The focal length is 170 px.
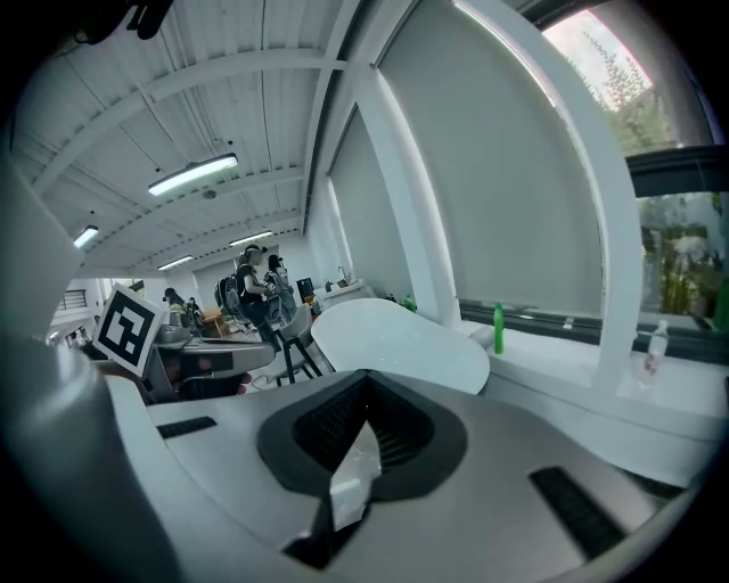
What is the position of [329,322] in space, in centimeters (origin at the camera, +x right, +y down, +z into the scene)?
(-29.2, 26.7, 134.3)

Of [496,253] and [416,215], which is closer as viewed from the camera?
[496,253]

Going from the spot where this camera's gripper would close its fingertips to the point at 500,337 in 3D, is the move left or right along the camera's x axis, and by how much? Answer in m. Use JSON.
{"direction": "right", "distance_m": 0.605}

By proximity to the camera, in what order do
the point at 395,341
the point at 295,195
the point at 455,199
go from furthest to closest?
the point at 295,195 → the point at 395,341 → the point at 455,199

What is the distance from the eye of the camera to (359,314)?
147.6cm

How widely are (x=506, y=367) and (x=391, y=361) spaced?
33.30 inches

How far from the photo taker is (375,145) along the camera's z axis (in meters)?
0.97

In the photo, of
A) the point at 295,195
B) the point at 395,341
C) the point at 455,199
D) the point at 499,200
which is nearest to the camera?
the point at 499,200

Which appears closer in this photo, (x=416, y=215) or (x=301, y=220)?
(x=416, y=215)

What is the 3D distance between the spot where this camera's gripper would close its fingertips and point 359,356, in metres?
1.33

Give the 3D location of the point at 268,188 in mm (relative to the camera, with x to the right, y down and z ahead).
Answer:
(-1767, -1824, 2597)

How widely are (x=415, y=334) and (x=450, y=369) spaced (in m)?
0.35

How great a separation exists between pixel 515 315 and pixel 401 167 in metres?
1.06

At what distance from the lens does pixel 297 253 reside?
15.079 ft

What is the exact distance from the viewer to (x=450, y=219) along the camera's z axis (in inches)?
34.05

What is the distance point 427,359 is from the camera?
1015mm

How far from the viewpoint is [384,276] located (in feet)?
5.73

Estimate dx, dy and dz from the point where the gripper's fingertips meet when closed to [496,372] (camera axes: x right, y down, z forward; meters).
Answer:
(0.608, 0.334, 0.533)

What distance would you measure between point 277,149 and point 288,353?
2531 millimetres

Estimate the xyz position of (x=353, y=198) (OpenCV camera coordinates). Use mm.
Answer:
(-143, -1035, 1823)

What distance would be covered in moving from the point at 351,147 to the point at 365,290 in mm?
1545

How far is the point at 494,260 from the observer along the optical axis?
27.93 inches

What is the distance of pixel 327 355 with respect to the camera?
2.774 ft

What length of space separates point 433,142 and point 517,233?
66.6cm

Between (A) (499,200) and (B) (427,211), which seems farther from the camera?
(B) (427,211)

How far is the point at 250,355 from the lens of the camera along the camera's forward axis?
159mm

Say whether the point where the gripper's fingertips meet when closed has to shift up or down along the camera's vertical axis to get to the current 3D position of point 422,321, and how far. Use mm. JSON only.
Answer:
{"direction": "down", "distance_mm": 147}
